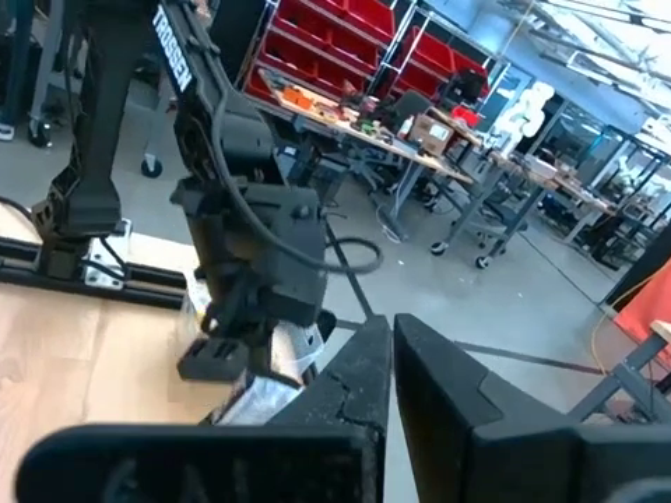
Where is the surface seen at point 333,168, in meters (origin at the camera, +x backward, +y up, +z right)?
(-3.095, 0.569, -0.013)

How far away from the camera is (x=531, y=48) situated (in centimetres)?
524.5

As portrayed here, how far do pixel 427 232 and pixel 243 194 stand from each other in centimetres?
403.1

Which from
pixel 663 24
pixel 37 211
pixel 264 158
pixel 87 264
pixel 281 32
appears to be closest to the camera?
pixel 264 158

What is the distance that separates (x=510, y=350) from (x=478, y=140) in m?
1.776

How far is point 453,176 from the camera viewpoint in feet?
11.976

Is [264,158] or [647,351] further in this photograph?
[647,351]

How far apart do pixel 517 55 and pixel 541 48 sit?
323 mm

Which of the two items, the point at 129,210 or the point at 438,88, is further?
the point at 438,88

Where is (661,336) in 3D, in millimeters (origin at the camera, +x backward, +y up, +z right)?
(-2203, -423, 1636)

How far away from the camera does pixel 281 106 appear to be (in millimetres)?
3229

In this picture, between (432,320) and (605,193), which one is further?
(605,193)

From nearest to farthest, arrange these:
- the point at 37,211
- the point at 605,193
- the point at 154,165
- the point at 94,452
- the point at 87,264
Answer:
the point at 94,452
the point at 37,211
the point at 87,264
the point at 154,165
the point at 605,193

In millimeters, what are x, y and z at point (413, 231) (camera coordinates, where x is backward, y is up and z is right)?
(-4130, 186, 712)

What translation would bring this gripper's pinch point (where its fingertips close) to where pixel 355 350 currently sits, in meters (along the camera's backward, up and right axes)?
(0.026, 0.001, -0.009)

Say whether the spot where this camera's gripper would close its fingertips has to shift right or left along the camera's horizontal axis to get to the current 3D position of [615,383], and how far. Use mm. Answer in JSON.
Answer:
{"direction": "right", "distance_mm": 1508}

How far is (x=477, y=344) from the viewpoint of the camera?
9.688 ft

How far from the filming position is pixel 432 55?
15.728 feet

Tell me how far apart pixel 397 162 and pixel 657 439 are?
14.838ft

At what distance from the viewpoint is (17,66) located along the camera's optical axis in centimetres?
222.3

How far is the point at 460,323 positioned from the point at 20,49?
2941 mm

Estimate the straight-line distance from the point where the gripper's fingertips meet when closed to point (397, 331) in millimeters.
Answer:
16

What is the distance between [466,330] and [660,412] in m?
1.168

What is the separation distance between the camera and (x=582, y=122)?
5.434 m

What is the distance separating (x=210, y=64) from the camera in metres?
0.405

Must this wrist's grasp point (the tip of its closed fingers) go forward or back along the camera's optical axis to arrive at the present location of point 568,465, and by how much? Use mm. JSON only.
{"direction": "back", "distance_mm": 72}

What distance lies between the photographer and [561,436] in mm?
38
